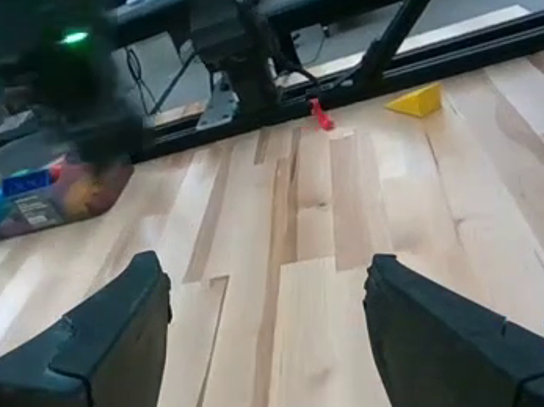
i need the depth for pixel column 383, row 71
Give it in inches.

Approximately 23.8 inches.

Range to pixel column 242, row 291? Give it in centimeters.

Approximately 39.5 centimeters.

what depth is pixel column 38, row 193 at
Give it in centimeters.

Approximately 57.5 centimeters.

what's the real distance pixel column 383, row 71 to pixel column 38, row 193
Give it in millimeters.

Approximately 430 millimeters.

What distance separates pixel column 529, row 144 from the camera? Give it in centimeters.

Approximately 44.0 centimeters.

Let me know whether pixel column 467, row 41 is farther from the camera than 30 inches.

No.

